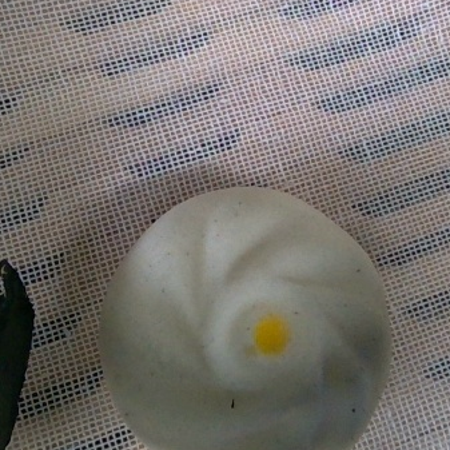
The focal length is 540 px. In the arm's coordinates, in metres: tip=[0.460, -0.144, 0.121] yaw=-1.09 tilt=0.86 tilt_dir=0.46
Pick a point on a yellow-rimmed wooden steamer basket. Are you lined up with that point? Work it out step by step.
Yellow-rimmed wooden steamer basket: at (403, 68)
Where the gripper would land if lowered vertically: (249, 305)
Gap right in the image ≈ 0.041 m
Gap up in the image ≈ 0.061 m
Image right, in the arm's axes = (cos(yaw), sin(yaw)) = (cos(-1.09), sin(-1.09)) = (0.462, -0.887)
Image up, in the arm's axes = (-sin(yaw), cos(yaw)) = (0.887, 0.462)
Move = gap right · image right + gap up · image up = 0.041 · (0.462, -0.887) + 0.061 · (0.887, 0.462) = (0.073, -0.008) m
Goal = tip + move = (0.460, -0.144) + (0.073, -0.008) = (0.533, -0.152) m
Length of the move = √(0.073² + (-0.008)²) = 0.073 m
Lined up (within 0.02 m)? 0.073 ≥ 0.02, so no
